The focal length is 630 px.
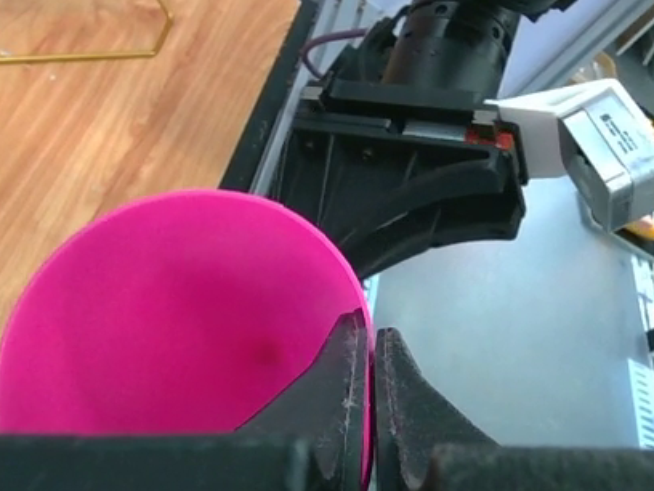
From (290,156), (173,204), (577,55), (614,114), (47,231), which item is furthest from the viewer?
(577,55)

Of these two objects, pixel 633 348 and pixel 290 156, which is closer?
pixel 290 156

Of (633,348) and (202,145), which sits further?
(633,348)

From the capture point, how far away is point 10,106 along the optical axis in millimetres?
459

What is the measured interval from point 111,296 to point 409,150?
0.479 feet

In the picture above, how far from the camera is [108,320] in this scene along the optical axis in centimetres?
15.7

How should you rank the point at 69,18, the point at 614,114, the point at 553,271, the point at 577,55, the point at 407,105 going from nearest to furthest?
1. the point at 614,114
2. the point at 407,105
3. the point at 69,18
4. the point at 553,271
5. the point at 577,55

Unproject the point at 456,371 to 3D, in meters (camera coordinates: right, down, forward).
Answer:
(0.114, 0.111, 0.544)

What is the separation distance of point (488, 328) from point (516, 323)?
44mm

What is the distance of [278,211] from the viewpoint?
145 millimetres

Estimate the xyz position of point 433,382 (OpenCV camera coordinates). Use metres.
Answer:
(0.091, 0.116, 0.524)

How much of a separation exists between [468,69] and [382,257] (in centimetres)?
9.5

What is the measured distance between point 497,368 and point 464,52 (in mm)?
365

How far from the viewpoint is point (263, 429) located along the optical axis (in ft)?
0.266

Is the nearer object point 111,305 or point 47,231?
point 111,305

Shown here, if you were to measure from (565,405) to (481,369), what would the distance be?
0.106m

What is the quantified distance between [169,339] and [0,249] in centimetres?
28.7

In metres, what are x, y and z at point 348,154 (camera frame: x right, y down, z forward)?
(0.010, -0.040, 0.278)

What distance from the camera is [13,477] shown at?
3.3 centimetres

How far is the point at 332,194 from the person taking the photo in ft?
0.912

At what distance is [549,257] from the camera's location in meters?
0.709

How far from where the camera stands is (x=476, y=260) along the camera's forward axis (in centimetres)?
63.7

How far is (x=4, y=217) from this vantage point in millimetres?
415
